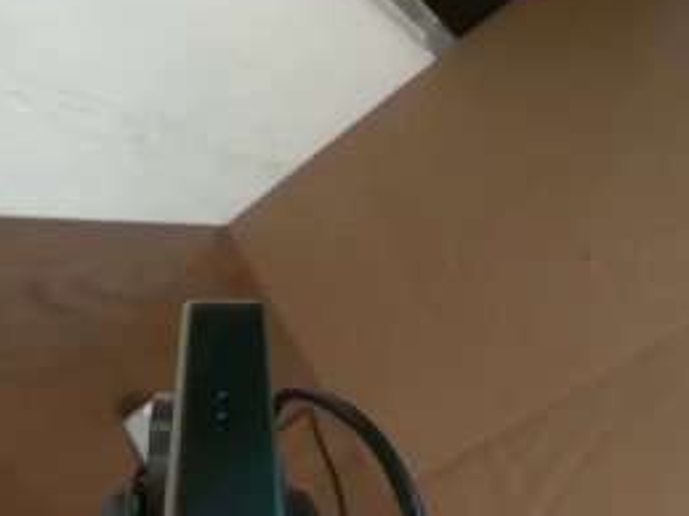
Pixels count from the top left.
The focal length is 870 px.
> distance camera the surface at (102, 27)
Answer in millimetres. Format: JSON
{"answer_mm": 587}
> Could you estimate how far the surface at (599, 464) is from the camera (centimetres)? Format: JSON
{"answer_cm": 100.8}
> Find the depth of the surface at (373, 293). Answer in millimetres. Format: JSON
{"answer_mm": 1109}
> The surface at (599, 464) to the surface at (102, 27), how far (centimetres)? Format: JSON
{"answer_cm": 72.8}
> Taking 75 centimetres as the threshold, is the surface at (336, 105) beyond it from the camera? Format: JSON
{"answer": true}
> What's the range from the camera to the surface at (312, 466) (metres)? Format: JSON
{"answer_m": 0.977}
